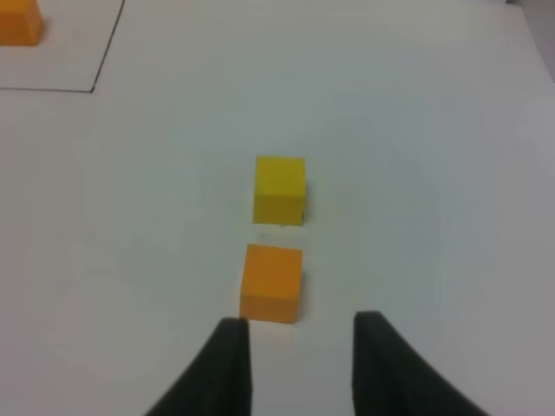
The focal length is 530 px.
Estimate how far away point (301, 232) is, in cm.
44.0
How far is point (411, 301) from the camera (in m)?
0.407
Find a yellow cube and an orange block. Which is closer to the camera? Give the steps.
Yellow cube: pixel (280, 188), depth: about 41.5 cm
Orange block: pixel (270, 289), depth: about 36.0 cm
Comparison: 36.0 < 41.5
Answer: orange block
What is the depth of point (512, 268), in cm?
43.3
